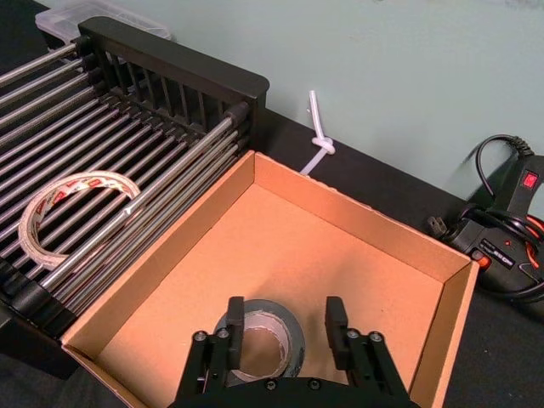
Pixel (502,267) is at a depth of 24 centimetres.
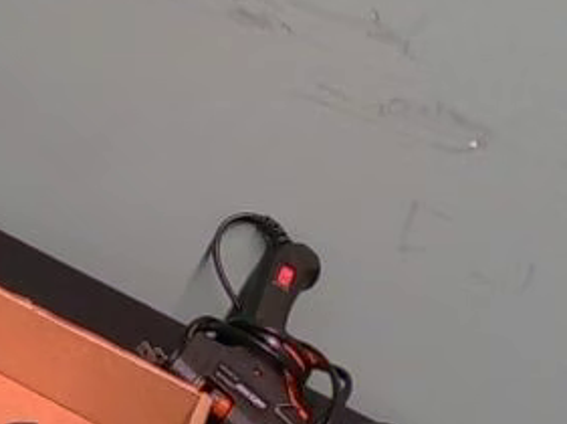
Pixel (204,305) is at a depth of 43 centimetres.
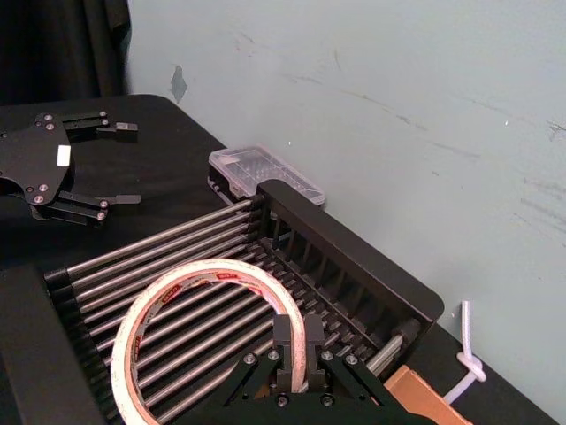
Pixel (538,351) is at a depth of 31 centimetres.
